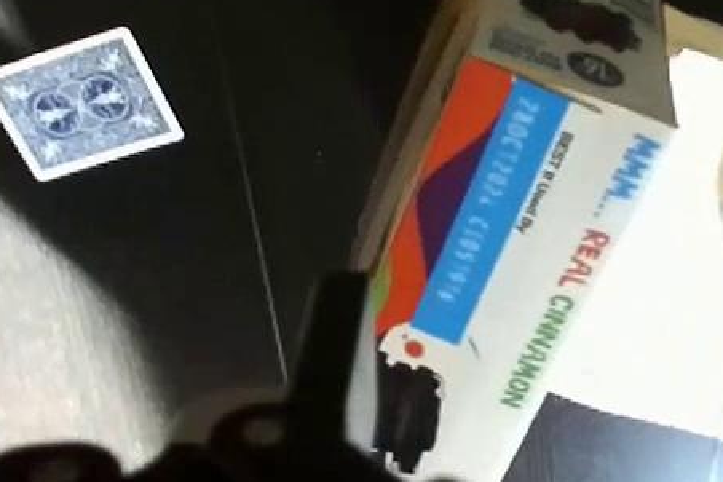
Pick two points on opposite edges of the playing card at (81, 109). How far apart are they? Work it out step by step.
Real span ≈ 6.4 cm
Edges: (60, 46), (99, 163)
Span in the image = sqrt((99 - 60)^2 + (163 - 46)^2) = 123 px
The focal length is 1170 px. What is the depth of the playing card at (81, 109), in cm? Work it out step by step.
Depth = focal length * real span / span in the image = 1170 * 6.4 / 123 = 60.9 cm
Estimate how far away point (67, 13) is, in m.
0.569
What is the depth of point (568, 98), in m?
0.242
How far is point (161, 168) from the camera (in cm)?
60.9
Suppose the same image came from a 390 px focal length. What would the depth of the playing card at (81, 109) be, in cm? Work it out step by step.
Depth = focal length * real span / span in the image = 390 * 6.4 / 123 = 20.3 cm
